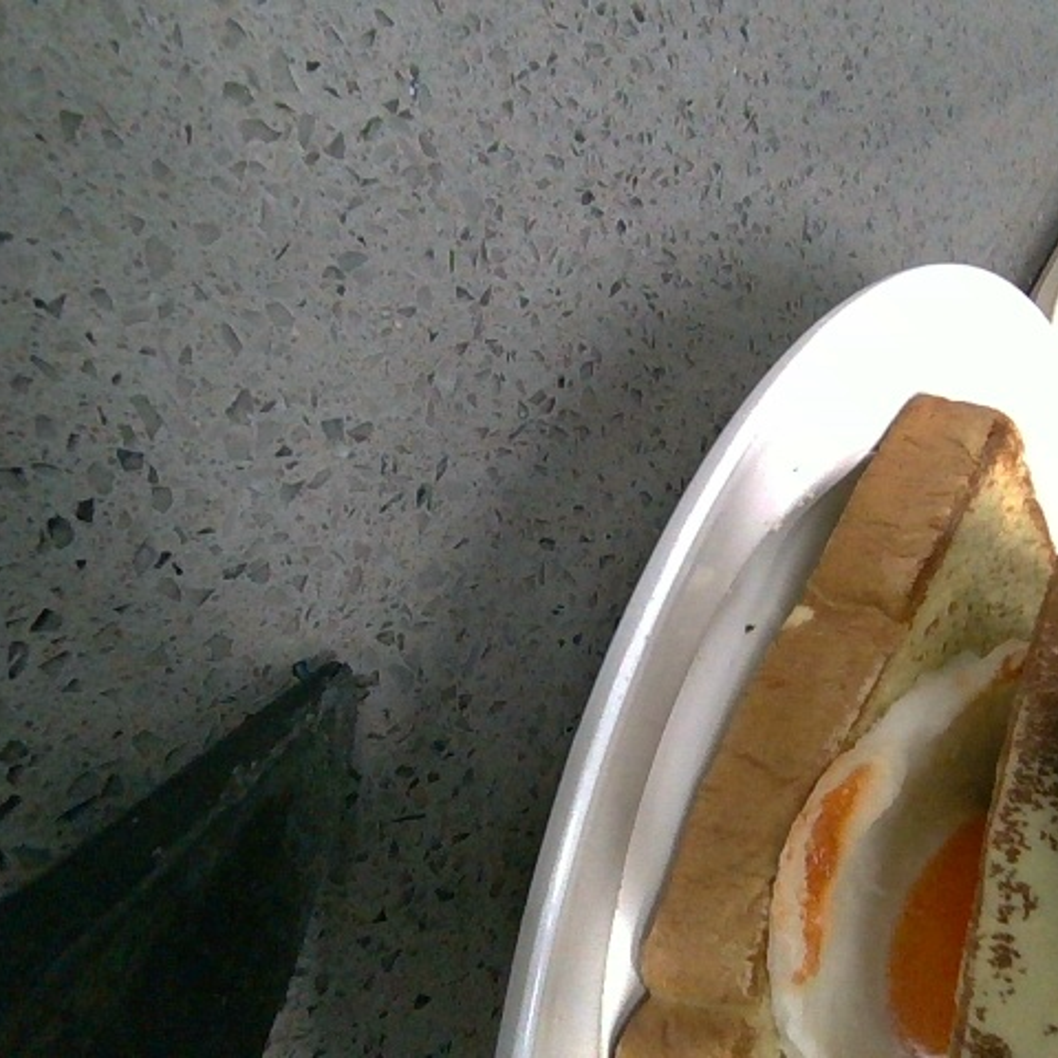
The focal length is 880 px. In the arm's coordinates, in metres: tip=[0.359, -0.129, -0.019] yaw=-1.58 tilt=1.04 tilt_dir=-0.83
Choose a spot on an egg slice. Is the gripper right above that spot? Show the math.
Egg slice: pixel (821, 869)
Where the gripper would land: (520, 709)
Gap right in the picture ≈ 0.030 m
Gap up in the picture ≈ -0.022 m
Picture right, in the arm's axes = (cos(yaw), sin(yaw)) = (cos(-1.58), sin(-1.58)) = (-0.009, -1.000)
Picture up, in the arm's axes = (-sin(yaw), cos(yaw)) = (1.000, -0.009)
Move = gap right * picture right + gap up * picture up = 0.030 * (-0.009, -1.000) + (-0.022) * (1.000, -0.009) = (-0.022, -0.030) m
New position = tip + move = (0.359, -0.129) + (-0.022, -0.030) = (0.337, -0.159) m
Length of the move = sqrt((-0.022)^2 + (-0.030)^2) = 0.037 m
Lined up (within 0.02 m)? 0.037 >= 0.02, so no
